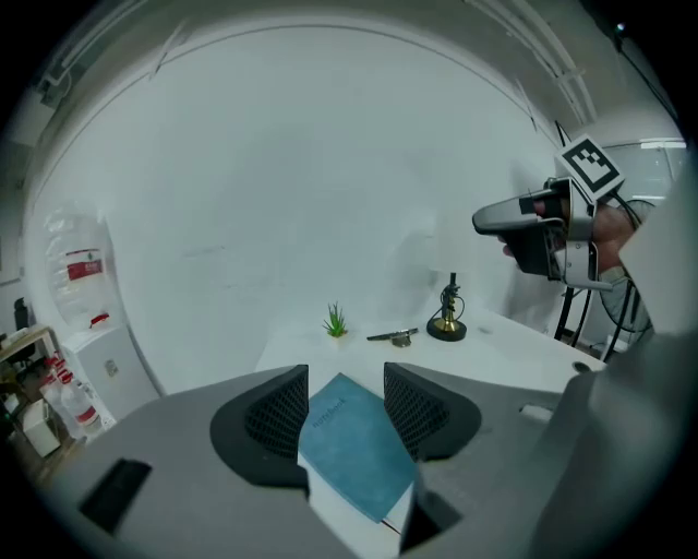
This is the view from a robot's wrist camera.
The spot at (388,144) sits 17.3 in from the camera.
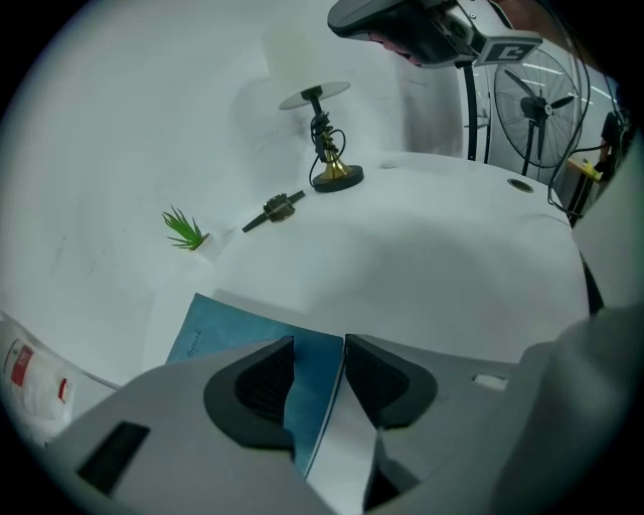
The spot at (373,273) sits 6.4 in from the camera.
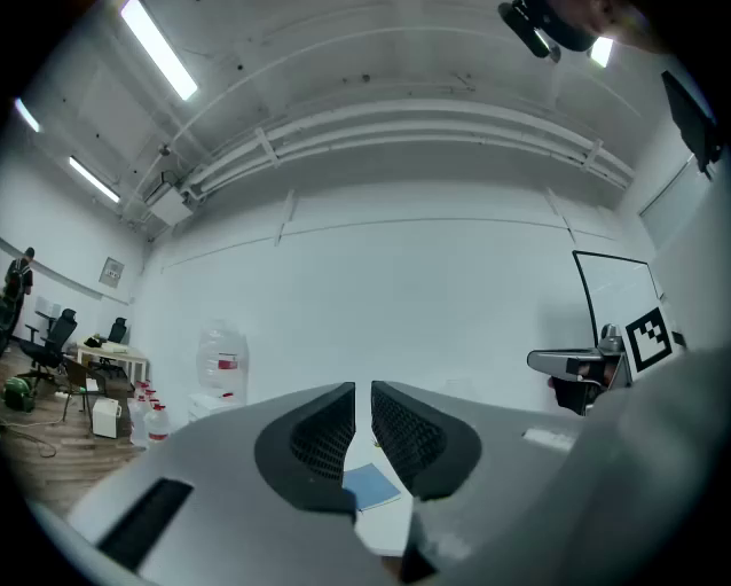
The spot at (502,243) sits 38.3 in from the camera.
